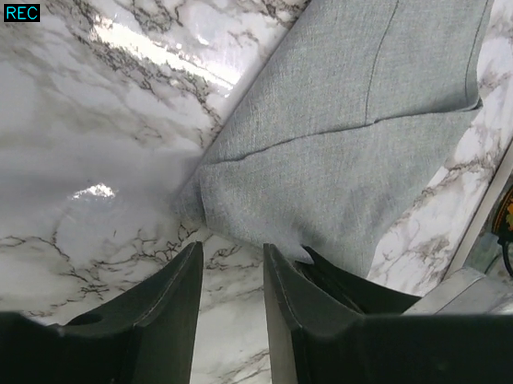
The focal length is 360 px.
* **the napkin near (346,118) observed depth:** 261 mm.
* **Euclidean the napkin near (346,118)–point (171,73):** 138 mm.
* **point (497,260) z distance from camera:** 679 mm.
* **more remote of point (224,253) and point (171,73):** Point (224,253).
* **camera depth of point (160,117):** 175 mm.
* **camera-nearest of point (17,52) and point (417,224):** Point (17,52).
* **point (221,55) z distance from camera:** 184 mm.
